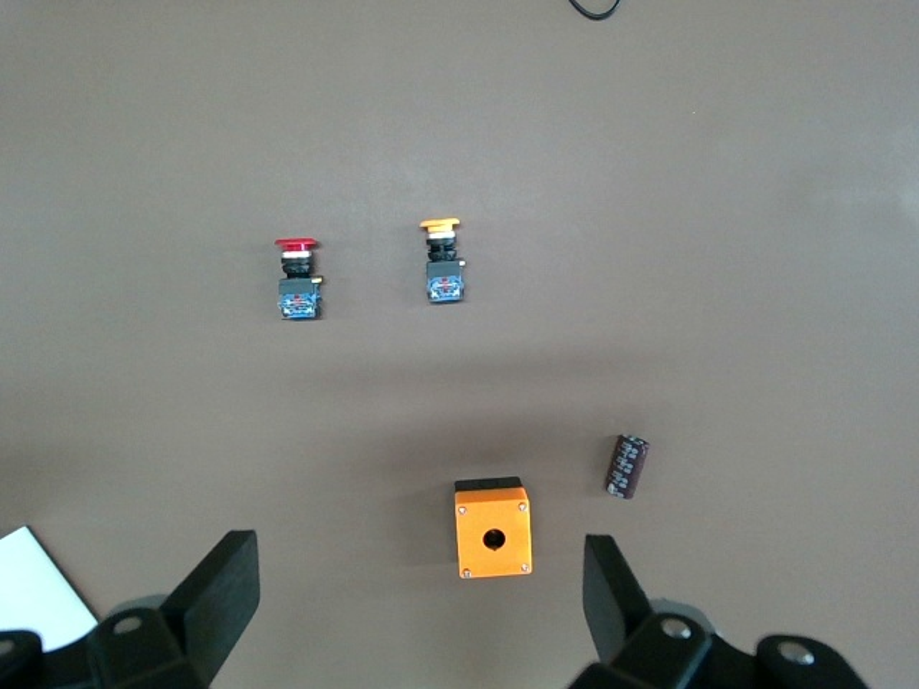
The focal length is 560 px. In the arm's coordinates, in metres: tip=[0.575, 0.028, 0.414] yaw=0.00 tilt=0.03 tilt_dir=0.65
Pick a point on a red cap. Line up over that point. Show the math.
Red cap: at (297, 243)
Where the gripper would land: (440, 364)
Offset right in the image: about -0.133 m
Offset up in the image: about 0.123 m
Image right, in the arm's axes = (cos(yaw), sin(yaw)) = (cos(0.00), sin(0.00)) = (1.000, 0.000)
Image up, in the arm's axes = (-sin(yaw), cos(yaw)) = (0.000, 1.000)
Move = offset right * image right + offset up * image up = -0.133 * (1.000, 0.000) + 0.123 * (0.000, 1.000) = (-0.133, 0.123) m
New position = tip + move = (0.575, 0.028) + (-0.133, 0.123) = (0.442, 0.151) m
Length of the move = sqrt((-0.133)^2 + 0.123^2) = 0.181 m
Lined up before the move (within 0.02 m)? 0.181 >= 0.02, so no
